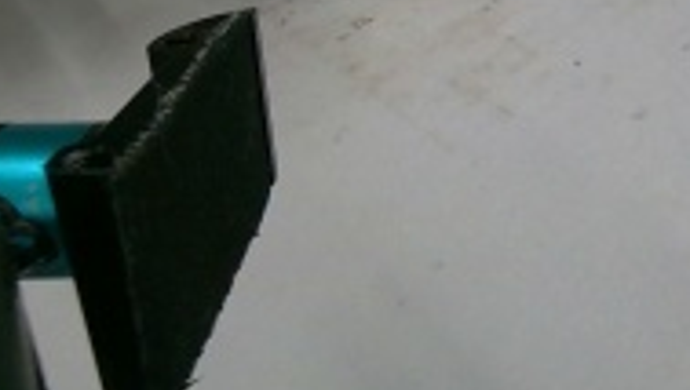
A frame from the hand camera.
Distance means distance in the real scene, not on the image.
Going straight from point 290,359 to point 425,307 covers 3.5 centimeters.
The camera sees point 556,63 at a depth of 25.7 centimeters.
The picture puts point 290,359 at a depth of 20.5 centimeters.
Point 45,304 is at a depth of 23.3 centimeters.
The segment joining point 45,304 and point 67,289 has a length of 0.6 centimeters.
The depth gap between point 67,289 and the farther point 410,27 is 5.0 centimeters.
When point 425,307 and point 407,63 are compared by distance to the camera, the closer is point 425,307.
